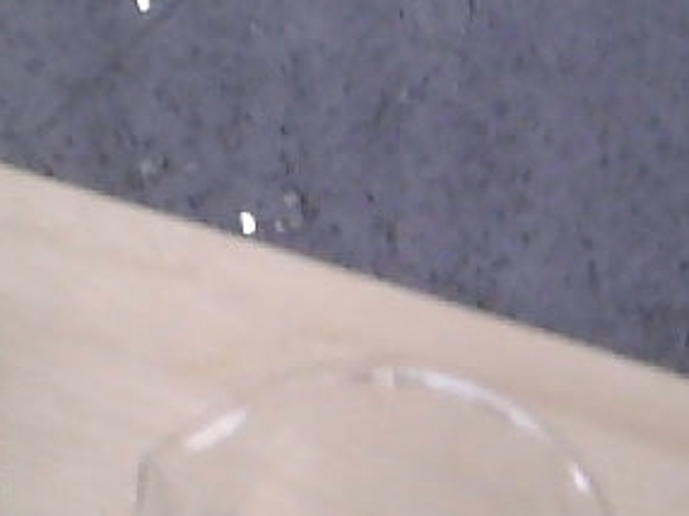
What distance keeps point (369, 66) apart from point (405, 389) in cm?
13.1

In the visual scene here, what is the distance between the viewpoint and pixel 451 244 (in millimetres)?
265

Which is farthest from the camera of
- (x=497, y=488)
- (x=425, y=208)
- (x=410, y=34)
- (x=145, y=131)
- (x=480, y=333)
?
(x=410, y=34)

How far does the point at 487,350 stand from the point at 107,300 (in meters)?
0.07

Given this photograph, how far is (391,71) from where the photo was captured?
0.32 meters

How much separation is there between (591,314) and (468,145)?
6.1 cm

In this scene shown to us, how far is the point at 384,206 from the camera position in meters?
0.28

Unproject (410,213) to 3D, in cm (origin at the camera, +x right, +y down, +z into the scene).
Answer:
(1.5, -1.0, 27.3)

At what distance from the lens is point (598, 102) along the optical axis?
304mm

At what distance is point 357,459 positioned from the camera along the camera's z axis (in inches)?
7.89

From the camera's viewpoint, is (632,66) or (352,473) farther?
(632,66)

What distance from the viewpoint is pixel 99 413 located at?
209 millimetres

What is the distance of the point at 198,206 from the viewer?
0.28 m

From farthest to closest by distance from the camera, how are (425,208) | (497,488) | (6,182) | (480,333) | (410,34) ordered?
(410,34) > (425,208) > (6,182) > (480,333) > (497,488)

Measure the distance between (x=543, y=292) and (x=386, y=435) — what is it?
65 mm

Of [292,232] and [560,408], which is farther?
[292,232]

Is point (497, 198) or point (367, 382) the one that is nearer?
point (367, 382)

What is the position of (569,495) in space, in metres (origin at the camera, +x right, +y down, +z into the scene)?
(0.036, 0.037, 0.195)

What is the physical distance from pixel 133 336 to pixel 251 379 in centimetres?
2.5

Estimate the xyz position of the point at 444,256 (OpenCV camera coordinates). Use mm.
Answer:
(22, 0, 262)

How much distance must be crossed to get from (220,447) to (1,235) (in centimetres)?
7.2

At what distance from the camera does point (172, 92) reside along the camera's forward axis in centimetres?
31.0

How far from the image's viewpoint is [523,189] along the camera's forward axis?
0.917 feet
